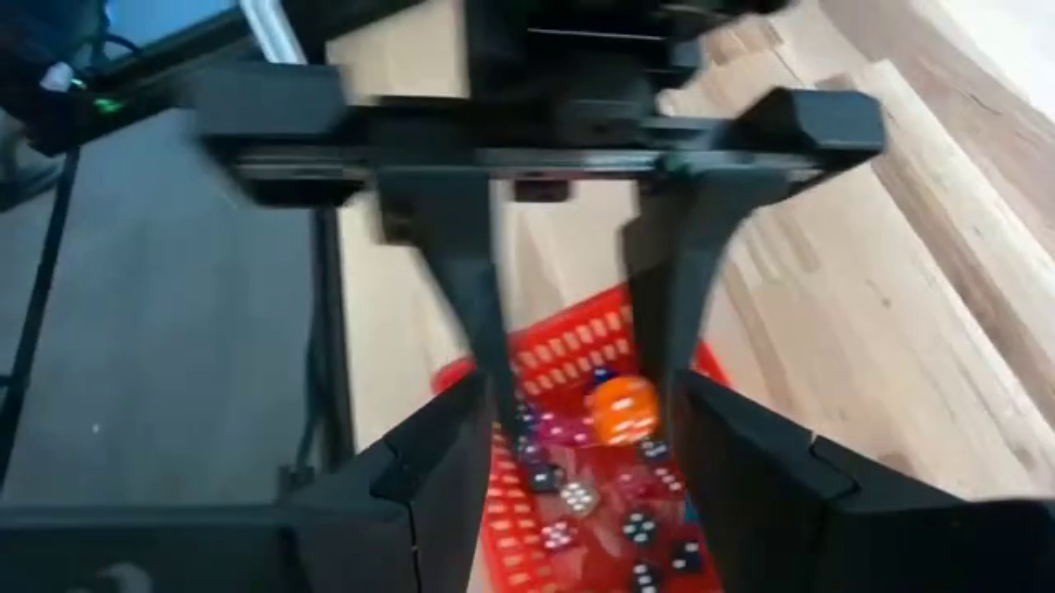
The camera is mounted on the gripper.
**Question:** Looking at the orange die at column 623, row 402, how wide is it? Use mm. Number only.
**Answer:** 20

**Question:** Estimate, in the real 3D scene, the distance from the black die at column 686, row 559 to the orange die at column 623, row 402. Use mm. Number only.
**Answer:** 113

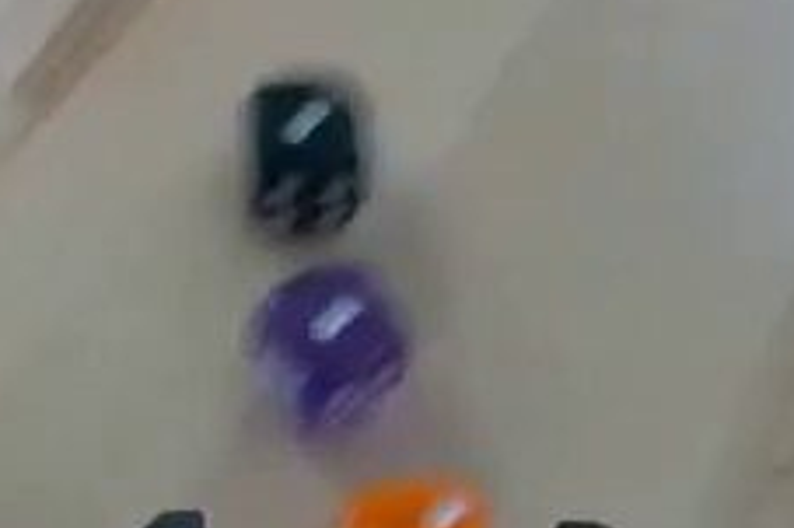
**Question:** Looking at the purple die at column 327, row 330, how wide is it? Use mm. Number only.
**Answer:** 15

**Question:** Estimate, in the real 3D scene, the distance from the black die at column 306, row 117 to the purple die at column 327, row 330. Use mm. Number only.
**Answer:** 27

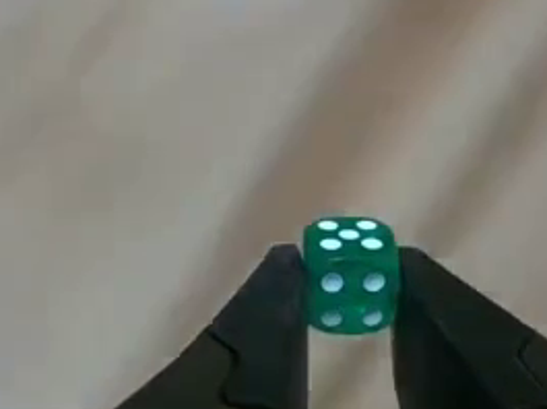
**Question:** Looking at the small green die at column 349, row 248, how wide is it? Use mm. Number only.
**Answer:** 13

